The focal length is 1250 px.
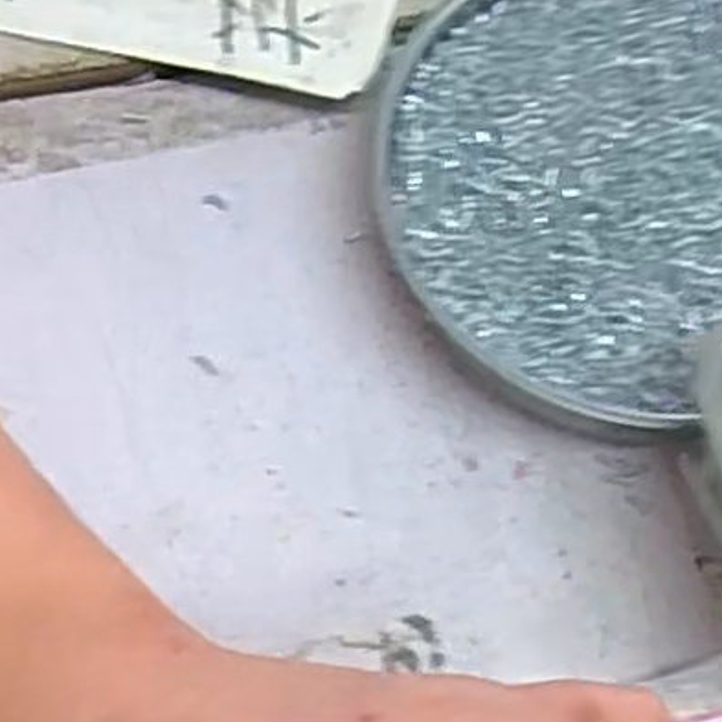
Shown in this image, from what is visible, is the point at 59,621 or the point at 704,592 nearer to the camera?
the point at 59,621

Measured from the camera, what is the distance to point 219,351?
12.45 inches

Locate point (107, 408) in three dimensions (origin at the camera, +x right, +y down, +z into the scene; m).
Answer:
(-0.062, 0.012, 0.308)

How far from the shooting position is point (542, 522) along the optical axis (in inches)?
11.79

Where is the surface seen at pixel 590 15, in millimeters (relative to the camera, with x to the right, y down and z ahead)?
(62, -92, 338)

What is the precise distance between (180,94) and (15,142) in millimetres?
46

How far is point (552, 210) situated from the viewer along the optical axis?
12.65 inches

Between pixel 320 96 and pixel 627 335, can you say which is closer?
pixel 627 335

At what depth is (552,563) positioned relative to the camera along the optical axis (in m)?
0.295

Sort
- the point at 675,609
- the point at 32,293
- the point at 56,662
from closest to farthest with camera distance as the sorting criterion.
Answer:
the point at 56,662 → the point at 675,609 → the point at 32,293

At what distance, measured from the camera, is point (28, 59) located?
1.125ft

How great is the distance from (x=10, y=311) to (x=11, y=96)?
0.065 metres

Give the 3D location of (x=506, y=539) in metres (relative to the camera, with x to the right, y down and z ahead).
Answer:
(0.035, 0.043, 0.298)

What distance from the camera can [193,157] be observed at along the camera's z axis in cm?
34.1

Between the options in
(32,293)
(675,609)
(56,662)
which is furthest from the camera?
(32,293)

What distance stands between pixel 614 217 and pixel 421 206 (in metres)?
0.050

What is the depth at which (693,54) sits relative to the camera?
332 millimetres

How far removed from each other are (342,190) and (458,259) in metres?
0.043

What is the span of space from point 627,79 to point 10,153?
164 mm

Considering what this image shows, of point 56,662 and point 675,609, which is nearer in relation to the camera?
point 56,662

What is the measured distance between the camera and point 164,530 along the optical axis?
29.6 cm

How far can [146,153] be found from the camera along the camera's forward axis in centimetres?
34.1

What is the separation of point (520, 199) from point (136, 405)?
110mm
